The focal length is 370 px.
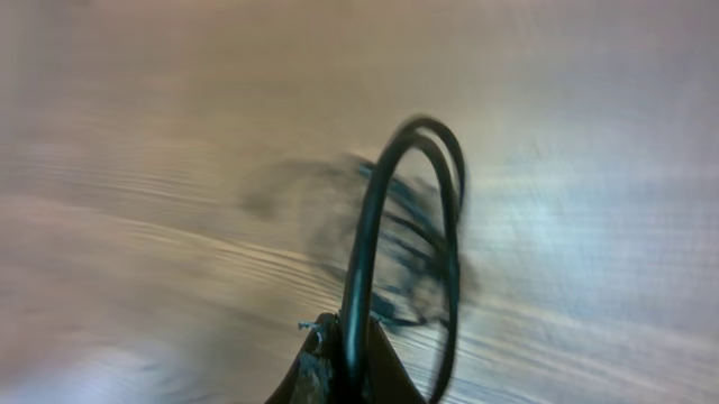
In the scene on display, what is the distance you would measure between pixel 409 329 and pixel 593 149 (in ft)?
0.711

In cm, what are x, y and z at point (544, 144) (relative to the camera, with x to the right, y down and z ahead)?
(16.1, -4.8, 31.1)

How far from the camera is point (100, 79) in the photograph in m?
0.587

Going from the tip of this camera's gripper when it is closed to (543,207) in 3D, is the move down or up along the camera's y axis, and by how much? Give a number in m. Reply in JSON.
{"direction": "up", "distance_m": 0.029}

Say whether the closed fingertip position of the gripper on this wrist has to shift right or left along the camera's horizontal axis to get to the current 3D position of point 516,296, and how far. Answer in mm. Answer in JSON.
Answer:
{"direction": "right", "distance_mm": 131}

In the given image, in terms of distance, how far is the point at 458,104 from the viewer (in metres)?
0.347

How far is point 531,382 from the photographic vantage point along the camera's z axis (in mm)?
281

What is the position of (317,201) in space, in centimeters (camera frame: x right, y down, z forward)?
(-4.1, 0.1, 38.7)

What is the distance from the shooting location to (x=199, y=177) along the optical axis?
1.508 feet

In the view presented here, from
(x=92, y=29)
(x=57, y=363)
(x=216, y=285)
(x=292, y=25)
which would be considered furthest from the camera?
(x=92, y=29)

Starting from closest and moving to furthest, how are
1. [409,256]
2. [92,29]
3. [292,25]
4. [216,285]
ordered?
1. [409,256]
2. [216,285]
3. [292,25]
4. [92,29]

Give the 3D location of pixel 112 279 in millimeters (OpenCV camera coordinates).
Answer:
(-327, 107, 485)

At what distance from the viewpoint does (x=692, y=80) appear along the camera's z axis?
278 mm

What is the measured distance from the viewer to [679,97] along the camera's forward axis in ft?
0.917

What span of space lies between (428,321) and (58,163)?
63.0 centimetres

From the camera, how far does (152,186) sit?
0.490 metres

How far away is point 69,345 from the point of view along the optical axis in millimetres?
494

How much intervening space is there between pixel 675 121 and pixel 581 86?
0.072 meters

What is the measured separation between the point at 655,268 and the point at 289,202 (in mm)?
327

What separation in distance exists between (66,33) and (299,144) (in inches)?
22.77

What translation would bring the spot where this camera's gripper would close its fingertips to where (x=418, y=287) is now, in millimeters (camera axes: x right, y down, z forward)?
(57, 45, 235)

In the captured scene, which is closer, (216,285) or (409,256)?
(409,256)

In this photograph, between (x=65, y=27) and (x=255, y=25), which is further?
(x=65, y=27)

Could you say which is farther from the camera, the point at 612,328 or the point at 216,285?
the point at 216,285

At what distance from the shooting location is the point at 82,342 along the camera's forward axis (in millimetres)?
484

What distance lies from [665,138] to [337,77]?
0.303 m

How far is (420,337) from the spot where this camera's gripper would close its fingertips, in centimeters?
24.8
